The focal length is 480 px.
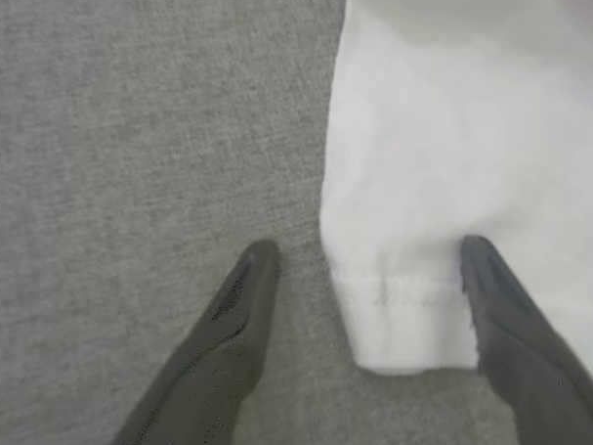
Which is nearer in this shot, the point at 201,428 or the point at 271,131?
the point at 201,428

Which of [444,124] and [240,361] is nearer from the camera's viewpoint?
[240,361]

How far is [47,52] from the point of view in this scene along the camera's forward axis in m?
0.108

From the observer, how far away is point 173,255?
3.92 inches

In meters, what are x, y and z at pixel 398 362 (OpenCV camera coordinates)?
(0.020, 0.028, 0.093)

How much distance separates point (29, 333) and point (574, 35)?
135mm

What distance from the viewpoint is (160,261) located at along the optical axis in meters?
0.099

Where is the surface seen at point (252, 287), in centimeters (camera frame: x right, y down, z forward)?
(-0.8, 1.2, 9.0)

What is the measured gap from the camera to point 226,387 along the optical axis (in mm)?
76

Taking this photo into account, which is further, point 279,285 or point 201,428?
point 279,285

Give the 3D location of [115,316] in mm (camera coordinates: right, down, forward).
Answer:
(-34, 18, 96)

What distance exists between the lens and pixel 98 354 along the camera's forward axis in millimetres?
95

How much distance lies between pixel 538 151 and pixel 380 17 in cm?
5.0

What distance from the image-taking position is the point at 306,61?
0.368 feet

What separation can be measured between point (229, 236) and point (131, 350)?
28mm

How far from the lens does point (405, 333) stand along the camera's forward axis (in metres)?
0.095

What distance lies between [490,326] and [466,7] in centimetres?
7.6

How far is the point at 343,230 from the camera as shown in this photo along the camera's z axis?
9.7 centimetres

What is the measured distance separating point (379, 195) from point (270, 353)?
39 mm

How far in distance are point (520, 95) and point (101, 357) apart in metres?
0.108

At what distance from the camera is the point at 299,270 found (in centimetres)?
10.1
